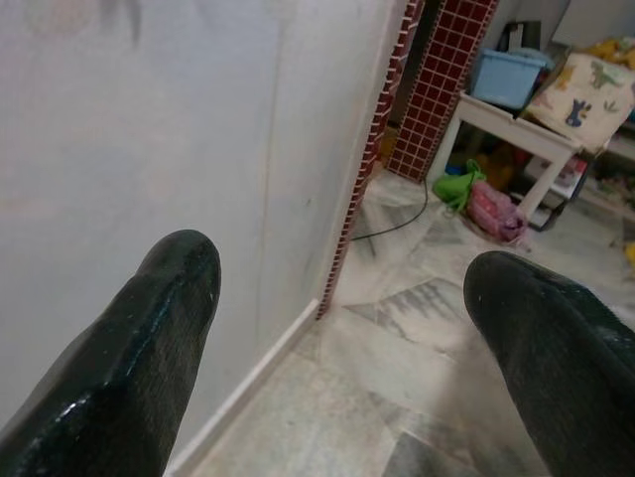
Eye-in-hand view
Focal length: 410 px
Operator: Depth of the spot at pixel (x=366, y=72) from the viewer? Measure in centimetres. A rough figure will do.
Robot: Approx. 66cm.
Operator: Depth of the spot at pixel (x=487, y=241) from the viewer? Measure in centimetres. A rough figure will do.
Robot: Approx. 145cm.
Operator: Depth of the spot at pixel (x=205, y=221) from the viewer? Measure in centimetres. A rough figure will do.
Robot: Approx. 45cm.
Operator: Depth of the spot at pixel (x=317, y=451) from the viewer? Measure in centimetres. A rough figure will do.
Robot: Approx. 84cm.
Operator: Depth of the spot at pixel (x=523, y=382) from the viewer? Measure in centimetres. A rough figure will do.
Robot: Approx. 8cm.
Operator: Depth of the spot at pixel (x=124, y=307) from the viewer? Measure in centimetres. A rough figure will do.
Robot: Approx. 7cm.
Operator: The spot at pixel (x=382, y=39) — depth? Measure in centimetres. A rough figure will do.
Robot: Approx. 64cm.
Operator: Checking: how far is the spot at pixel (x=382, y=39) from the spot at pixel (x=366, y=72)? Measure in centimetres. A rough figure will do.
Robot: Approx. 5cm.
